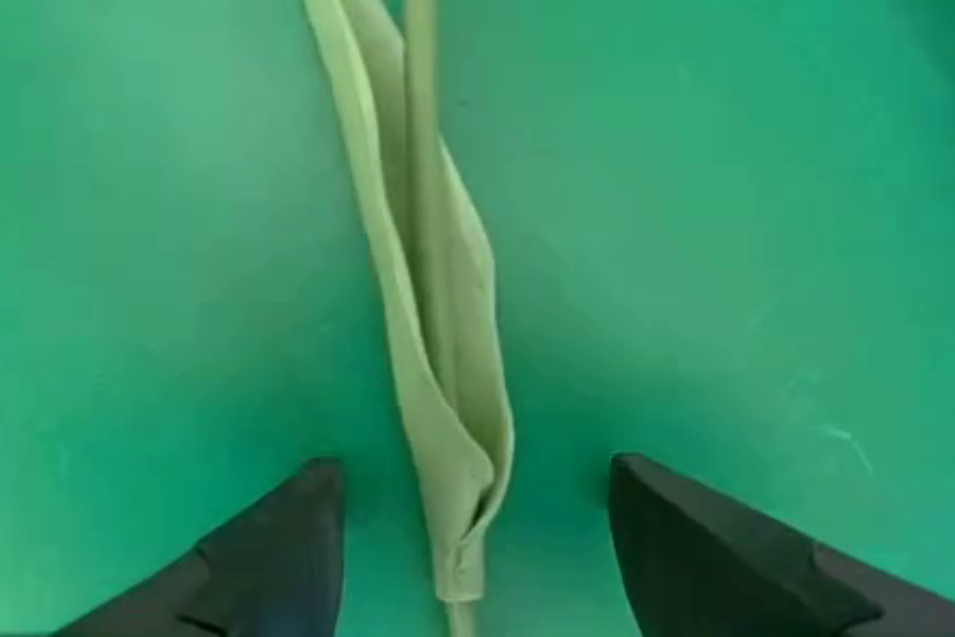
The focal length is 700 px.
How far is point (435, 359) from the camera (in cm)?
10.4
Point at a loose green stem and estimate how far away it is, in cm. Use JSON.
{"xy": [446, 381], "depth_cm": 10.4}
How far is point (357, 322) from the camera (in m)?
0.108
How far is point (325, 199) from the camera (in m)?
0.106
